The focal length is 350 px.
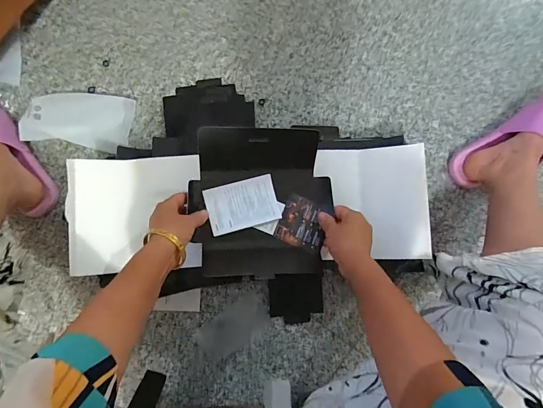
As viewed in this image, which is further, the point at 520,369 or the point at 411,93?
the point at 411,93

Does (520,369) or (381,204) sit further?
(381,204)

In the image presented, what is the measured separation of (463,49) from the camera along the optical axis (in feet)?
2.230

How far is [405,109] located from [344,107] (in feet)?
0.372

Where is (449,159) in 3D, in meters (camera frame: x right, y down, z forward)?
(0.327, -0.081, 0.658)

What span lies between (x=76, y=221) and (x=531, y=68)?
0.860 meters

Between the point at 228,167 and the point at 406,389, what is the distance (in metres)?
0.358

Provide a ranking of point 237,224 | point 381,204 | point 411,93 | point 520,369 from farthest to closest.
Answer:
point 411,93
point 381,204
point 237,224
point 520,369

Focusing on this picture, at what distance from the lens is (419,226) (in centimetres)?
54.6

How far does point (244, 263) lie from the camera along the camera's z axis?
52.5 cm

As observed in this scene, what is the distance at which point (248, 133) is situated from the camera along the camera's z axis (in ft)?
1.690

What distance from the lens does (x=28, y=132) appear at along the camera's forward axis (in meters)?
0.599

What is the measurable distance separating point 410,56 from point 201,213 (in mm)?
501

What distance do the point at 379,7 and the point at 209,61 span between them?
0.343 meters

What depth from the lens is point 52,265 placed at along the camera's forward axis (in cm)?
62.0

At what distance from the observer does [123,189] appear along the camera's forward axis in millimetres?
559

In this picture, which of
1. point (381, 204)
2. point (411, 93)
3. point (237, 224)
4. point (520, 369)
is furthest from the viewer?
point (411, 93)

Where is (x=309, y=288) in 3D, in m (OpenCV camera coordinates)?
(0.069, 0.154, 0.635)

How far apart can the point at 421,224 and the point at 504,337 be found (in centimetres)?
19.9

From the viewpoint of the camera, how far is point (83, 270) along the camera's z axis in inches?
20.41

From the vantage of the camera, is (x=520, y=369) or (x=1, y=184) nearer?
(x=520, y=369)

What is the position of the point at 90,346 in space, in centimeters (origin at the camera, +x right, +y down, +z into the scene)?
(-15.2, 11.9, 28.5)

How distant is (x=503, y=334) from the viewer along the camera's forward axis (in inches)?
14.96
